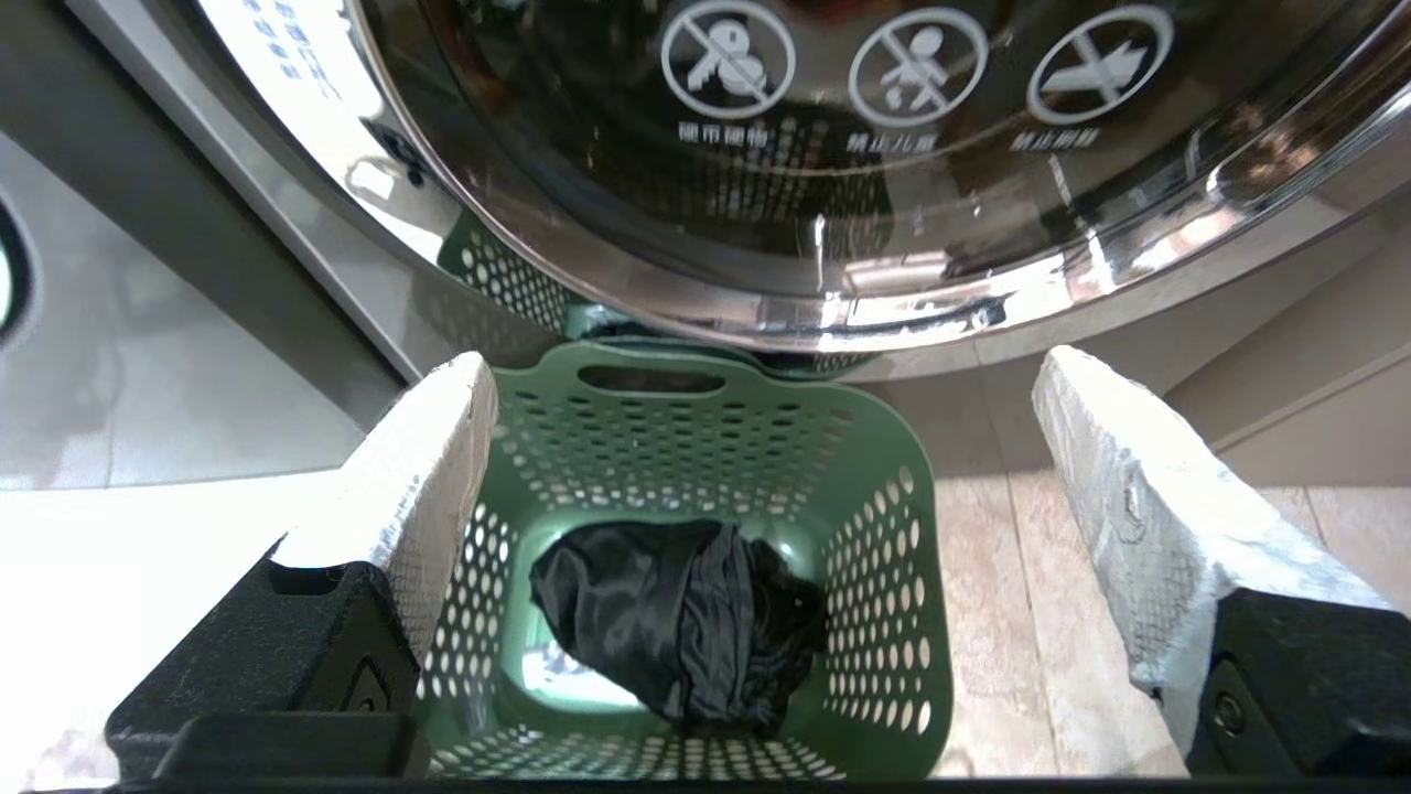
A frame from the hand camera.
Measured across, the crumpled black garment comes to 7.0 inches.
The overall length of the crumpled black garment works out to 10.0 inches.
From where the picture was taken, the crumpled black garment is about 24.5 inches away.
